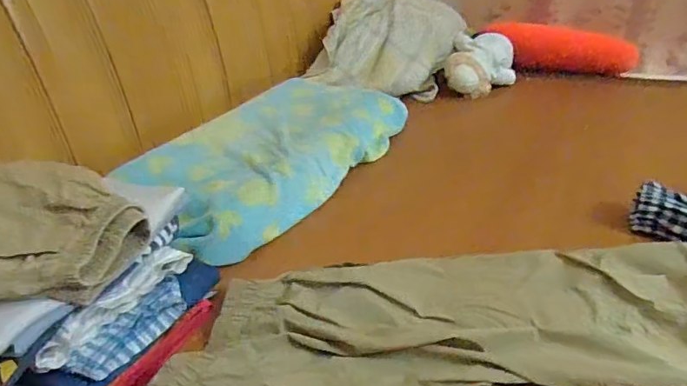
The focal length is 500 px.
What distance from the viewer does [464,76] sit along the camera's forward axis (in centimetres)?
123.3

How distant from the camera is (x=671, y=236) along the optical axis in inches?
27.34

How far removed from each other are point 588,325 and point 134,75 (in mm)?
831

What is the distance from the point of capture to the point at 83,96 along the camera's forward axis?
0.828m

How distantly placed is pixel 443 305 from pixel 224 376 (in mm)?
266

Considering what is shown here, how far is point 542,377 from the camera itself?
1.623ft

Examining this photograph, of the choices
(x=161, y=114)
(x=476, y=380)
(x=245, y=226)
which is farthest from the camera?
(x=161, y=114)

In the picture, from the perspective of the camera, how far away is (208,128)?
3.132ft

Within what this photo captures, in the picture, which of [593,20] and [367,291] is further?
[593,20]

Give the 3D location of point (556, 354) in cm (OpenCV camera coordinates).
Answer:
(22.2, 16.8, 51.6)

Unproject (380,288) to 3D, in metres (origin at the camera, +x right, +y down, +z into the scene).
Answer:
(0.046, 0.120, 0.621)

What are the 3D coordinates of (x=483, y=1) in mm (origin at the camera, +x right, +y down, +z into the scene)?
(408, -560, 1477)

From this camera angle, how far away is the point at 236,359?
0.518 m

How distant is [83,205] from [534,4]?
4.291 ft

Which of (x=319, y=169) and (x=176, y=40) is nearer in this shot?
(x=319, y=169)

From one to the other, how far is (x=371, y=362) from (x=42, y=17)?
2.343ft

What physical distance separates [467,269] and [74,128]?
0.660 m

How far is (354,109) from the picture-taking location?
1.032m

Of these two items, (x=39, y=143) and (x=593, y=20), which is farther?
(x=593, y=20)

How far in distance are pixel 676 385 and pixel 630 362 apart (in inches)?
1.63

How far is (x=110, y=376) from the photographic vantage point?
50.3 cm

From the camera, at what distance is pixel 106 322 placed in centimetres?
51.7

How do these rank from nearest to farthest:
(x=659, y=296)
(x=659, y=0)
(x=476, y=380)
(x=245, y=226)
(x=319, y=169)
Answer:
(x=476, y=380)
(x=659, y=296)
(x=245, y=226)
(x=319, y=169)
(x=659, y=0)
